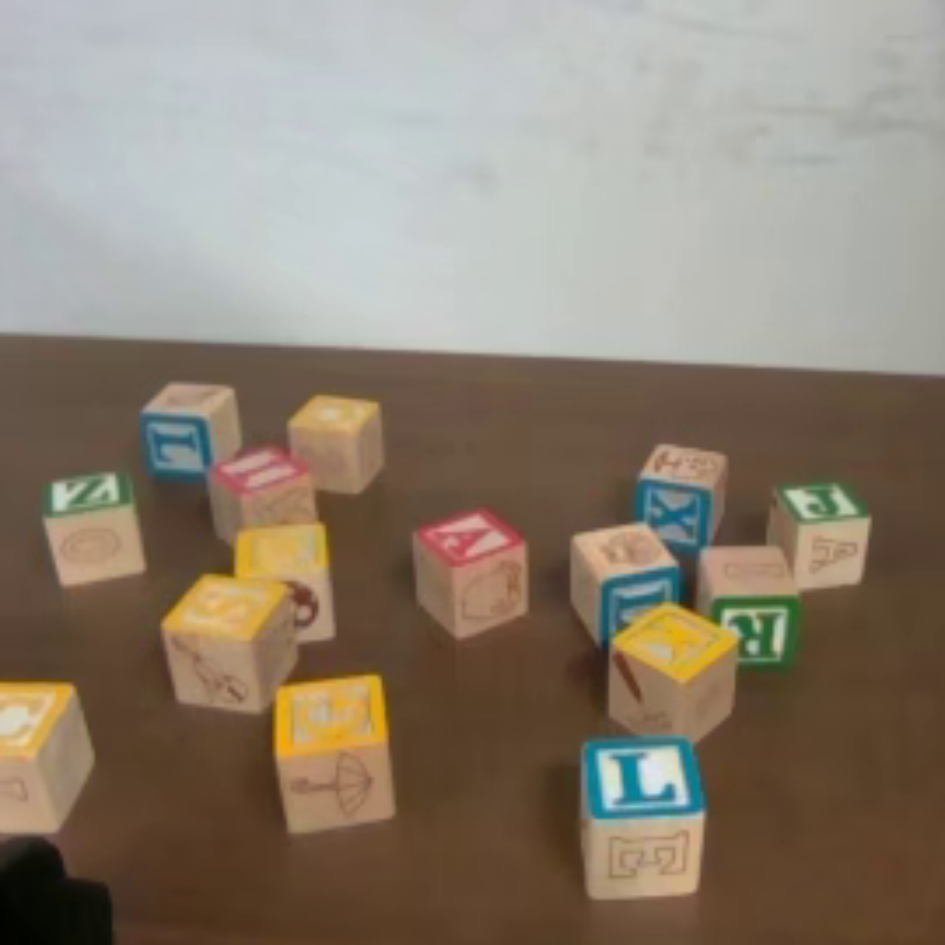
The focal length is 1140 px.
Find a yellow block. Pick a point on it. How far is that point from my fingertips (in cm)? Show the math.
Where the fingertips would meet: at (631, 911), depth ≈ 9.5 cm
Yellow block: at (330, 719), depth ≈ 32.4 cm
Ahead = object depth − fingertip depth = 32.4 − 9.5 = 22.9 cm
Right of the fingertips ≈ -8.6 cm
Down from the fingertips ≈ 2.9 cm
Distance = √(ahead² + right² + down²) = √(22.9² + (-8.6)² + 2.9²) = 24.6 cm
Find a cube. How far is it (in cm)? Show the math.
Position in the image: (638, 775)
Edge pixels: (644, 740), (644, 897)
Span in pixels = 897 − 740 = 157 px
Actual span ≈ 4.2 cm
Depth = focal length × actual span ÷ span in pixels = 1140 × 4.2 ÷ 157 = 30.5 cm
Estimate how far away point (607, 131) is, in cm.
57.7
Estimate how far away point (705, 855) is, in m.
0.325
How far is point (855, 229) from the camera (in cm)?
60.0
